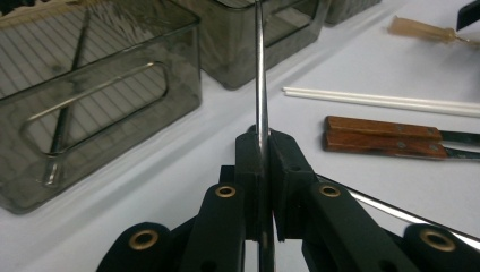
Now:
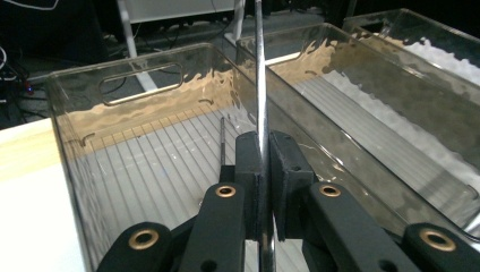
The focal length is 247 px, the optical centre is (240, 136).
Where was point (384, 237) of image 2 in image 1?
on the gripper
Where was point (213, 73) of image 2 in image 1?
out of view
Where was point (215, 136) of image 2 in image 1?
[80, 26]
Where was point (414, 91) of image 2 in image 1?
out of view
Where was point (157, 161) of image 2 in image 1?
[15, 48]
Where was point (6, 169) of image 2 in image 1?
out of view
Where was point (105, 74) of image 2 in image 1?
out of view
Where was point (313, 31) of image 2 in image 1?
out of view
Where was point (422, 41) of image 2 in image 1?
out of view
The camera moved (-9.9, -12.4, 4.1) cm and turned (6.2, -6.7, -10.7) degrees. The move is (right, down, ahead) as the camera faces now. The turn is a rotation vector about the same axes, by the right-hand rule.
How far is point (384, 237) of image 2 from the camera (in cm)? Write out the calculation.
Same point in image 1: it moves with the camera, so can't triangulate
Estimated depth ≈ 5.4 cm
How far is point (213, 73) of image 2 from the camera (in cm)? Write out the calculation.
Same point in image 1: out of view, so can't triangulate
Estimated depth ≈ 27.8 cm
